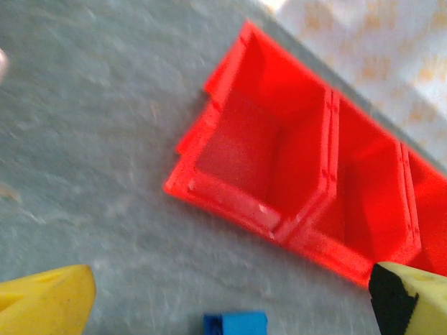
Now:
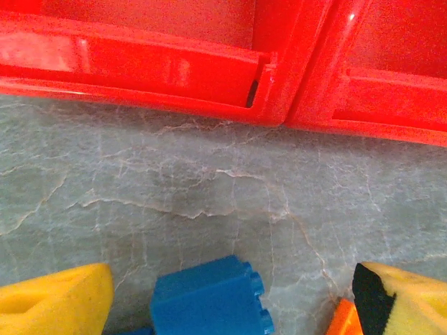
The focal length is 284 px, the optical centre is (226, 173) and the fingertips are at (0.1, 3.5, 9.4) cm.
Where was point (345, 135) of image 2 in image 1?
[304, 256]
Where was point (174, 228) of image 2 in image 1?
[217, 288]
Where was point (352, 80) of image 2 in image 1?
[311, 233]
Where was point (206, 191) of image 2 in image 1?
[235, 272]
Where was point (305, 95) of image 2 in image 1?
[294, 234]
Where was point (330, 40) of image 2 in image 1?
[310, 215]
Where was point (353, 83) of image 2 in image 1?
[311, 234]
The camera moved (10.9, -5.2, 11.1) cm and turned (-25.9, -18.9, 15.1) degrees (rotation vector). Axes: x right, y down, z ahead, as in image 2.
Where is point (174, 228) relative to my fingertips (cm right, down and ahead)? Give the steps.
Match in image 1: (217, 288)
Lens distortion: small
With the camera's turn undone = (217, 288) rotated by (25.9, 18.9, -15.1) degrees = (324, 142)
Parallax in x = 324 - 174 = 150 px
Pixels from centre = 324 - 226 = 98 px
Depth = (focal length * move right - pixels from centre * move ahead) / parallax = (284 * 10.9 - 98 * 11.1) / 150 = (3095.6 - 1087.8) / 150 = 2007.8 / 150 = 13.4 cm
Right of the camera = (x - centre x) * depth / focal length = (174 - 226) * 13.4 / 284 = -2.5 cm
Down from the camera = (y - centre y) * depth / focal length = (228 - 173) * 13.4 / 284 = 2.6 cm
Offset = (right, down, depth) - fingertips = (-2.5, 2.6, 13.4) - (0.1, 3.5, 9.4) = (-2.6, -0.9, 4.0) cm
Between the fingers? no
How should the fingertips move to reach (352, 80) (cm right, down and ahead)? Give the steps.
Match in image 1: (311, 233)
Lens distortion: small
With the camera's turn undone = (311, 233) rotated by (25.9, 18.9, -15.1) degrees = (431, 57)
Parallax in x = 431 - 352 = 79 px
Pixels from centre = 431 - 226 = 205 px
Depth = (focal length * move right - pixels from centre * move ahead) / parallax = (284 * 10.9 - 205 * 11.1) / 79 = (3095.6 - 2275.5) / 79 = 820.1 / 79 = 10.4 cm
Right of the camera = (x - centre x) * depth / focal length = (352 - 226) * 10.4 / 284 = 4.6 cm
Down from the camera = (y - centre y) * depth / focal length = (80 - 173) * 10.4 / 284 = -3.4 cm
Offset = (right, down, depth) - fingertips = (4.6, -3.4, 10.4) - (0.1, 3.5, 9.4) = (4.5, -6.9, 1.0) cm
Between the fingers? no
